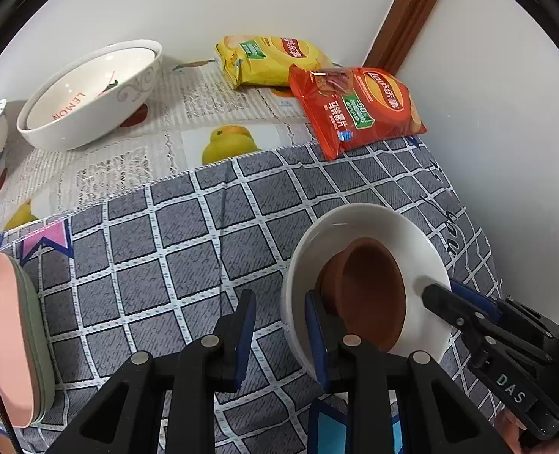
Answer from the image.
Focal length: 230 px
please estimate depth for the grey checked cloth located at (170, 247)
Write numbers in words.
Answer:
Sixteen centimetres
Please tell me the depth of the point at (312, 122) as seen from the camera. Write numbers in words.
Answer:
Twenty-two centimetres
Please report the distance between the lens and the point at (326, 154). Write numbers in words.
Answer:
Twenty-two centimetres
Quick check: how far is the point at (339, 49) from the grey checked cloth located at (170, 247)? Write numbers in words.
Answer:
Forty-nine centimetres
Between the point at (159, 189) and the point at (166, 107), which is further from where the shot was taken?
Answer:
The point at (166, 107)
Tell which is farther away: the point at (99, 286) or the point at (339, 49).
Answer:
The point at (339, 49)
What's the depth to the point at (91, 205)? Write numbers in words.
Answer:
Sixteen centimetres
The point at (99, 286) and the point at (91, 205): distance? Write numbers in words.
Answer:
Seven centimetres
